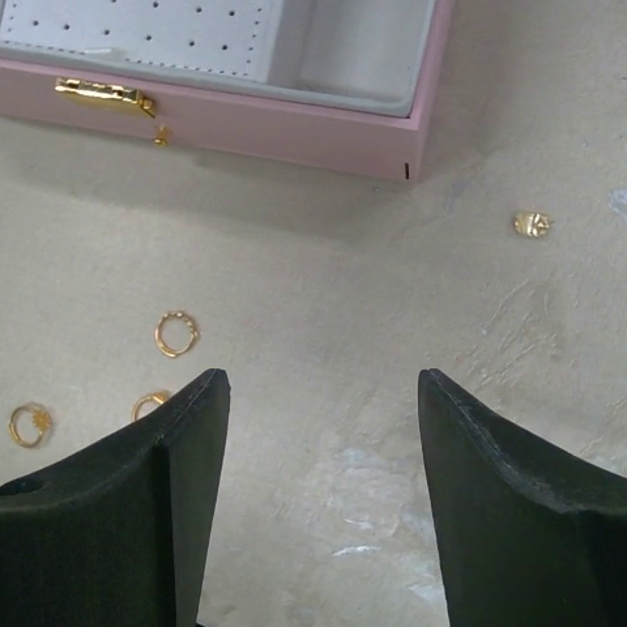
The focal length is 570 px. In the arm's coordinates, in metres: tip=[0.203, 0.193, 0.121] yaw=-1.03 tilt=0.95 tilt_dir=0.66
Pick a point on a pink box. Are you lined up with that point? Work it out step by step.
Pink box: pixel (357, 143)
Going straight down, the gripper lands at: (365, 366)
Offset right in the image ~ 0.003 m
Offset up in the image ~ 0.083 m
Image right, in the arm's axes = (cos(yaw), sin(yaw)) = (cos(-1.03), sin(-1.03)) = (0.515, -0.857)
Image up, in the arm's axes = (-sin(yaw), cos(yaw)) = (0.857, 0.515)
Move = offset right * image right + offset up * image up = 0.003 * (0.515, -0.857) + 0.083 * (0.857, 0.515) = (0.073, 0.040) m
Target = tip + move = (0.203, 0.193) + (0.073, 0.040) = (0.276, 0.233) m
Distance to move = sqrt(0.073**2 + 0.040**2) = 0.083 m
Lined up (within 0.02 m)? 0.083 >= 0.02, so no
